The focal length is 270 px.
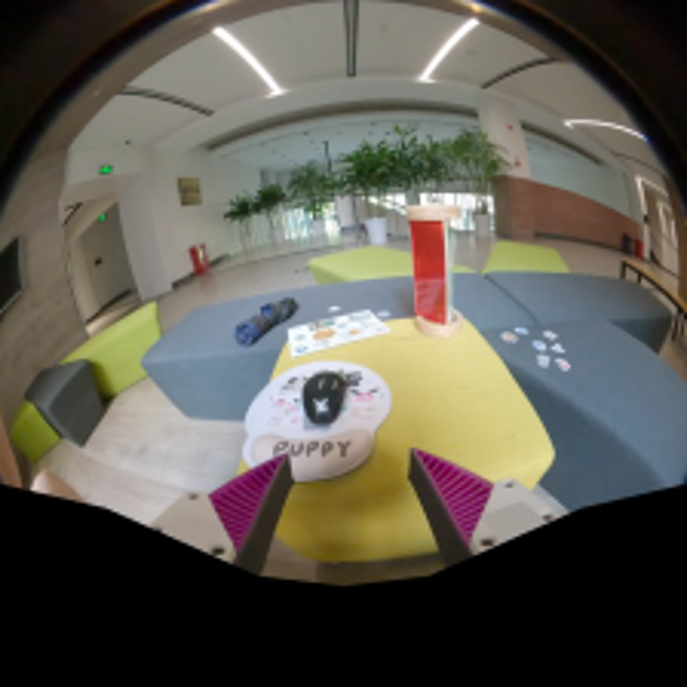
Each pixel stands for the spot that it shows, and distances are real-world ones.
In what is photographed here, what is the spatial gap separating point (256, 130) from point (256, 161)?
5.793 feet

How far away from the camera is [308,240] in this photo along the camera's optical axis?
556.7 centimetres

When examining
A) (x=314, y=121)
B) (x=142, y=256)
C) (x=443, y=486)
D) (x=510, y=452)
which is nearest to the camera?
(x=443, y=486)

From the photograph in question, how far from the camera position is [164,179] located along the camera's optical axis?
3423 millimetres

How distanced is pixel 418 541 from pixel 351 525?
6.00 inches

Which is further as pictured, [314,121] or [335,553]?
[314,121]

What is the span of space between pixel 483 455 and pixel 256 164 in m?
8.438

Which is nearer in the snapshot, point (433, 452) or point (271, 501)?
point (271, 501)

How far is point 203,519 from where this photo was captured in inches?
2.80

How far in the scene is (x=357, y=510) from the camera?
260 mm

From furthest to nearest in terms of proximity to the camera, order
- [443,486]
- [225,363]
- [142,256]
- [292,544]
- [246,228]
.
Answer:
[246,228] → [142,256] → [225,363] → [292,544] → [443,486]

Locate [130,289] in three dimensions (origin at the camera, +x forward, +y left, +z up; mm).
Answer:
(5154, 5528, 1374)

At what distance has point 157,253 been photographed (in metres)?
3.731

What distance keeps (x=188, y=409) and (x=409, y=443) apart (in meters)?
0.984

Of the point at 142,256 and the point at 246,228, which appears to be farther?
the point at 246,228

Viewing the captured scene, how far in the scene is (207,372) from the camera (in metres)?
0.777

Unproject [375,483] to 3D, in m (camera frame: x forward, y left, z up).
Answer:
(0.265, -0.035, -0.154)

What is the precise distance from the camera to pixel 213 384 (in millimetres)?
819

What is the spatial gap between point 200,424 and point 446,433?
102.9 cm

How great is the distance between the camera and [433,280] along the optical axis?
1.544 feet

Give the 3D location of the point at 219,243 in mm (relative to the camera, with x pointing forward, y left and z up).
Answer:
(5527, 2931, 2332)

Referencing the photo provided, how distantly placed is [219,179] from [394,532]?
7178 millimetres

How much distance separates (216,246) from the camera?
5.431m
